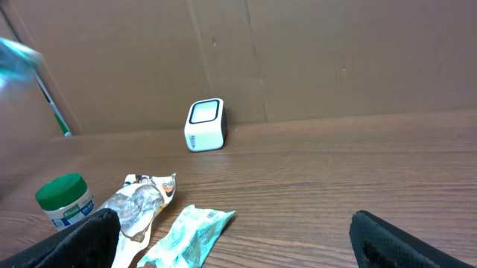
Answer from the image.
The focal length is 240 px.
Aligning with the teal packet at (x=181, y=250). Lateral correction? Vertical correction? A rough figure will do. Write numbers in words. left: six centimetres, down: seventeen centimetres
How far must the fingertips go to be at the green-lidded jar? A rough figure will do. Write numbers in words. thirty-eight centimetres
